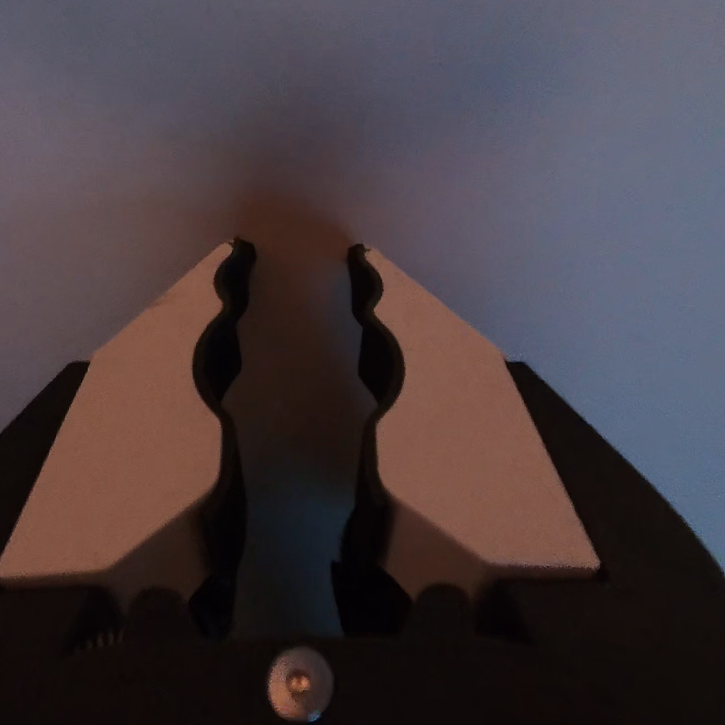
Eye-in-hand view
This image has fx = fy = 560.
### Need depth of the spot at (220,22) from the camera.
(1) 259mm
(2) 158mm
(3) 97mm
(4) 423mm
(2) 158mm

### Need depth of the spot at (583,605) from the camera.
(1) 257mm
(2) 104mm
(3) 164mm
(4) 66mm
(4) 66mm

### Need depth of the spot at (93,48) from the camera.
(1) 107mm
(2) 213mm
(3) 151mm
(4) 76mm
(3) 151mm

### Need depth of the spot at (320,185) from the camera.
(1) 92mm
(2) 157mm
(2) 157mm

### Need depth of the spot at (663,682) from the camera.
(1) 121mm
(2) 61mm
(2) 61mm

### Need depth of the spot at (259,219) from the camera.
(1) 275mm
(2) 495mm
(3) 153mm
(3) 153mm

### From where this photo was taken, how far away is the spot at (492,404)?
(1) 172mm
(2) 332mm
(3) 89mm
(3) 89mm

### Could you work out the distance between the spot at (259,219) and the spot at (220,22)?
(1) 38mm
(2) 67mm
(2) 67mm

